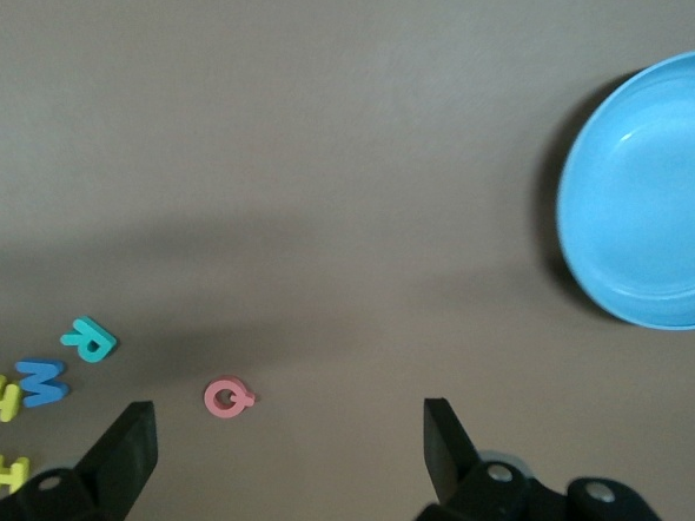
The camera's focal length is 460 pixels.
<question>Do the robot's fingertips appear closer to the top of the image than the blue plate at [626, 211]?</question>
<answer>No</answer>
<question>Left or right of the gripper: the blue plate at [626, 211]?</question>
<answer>Right</answer>
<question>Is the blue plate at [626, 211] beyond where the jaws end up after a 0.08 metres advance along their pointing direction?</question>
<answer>Yes</answer>
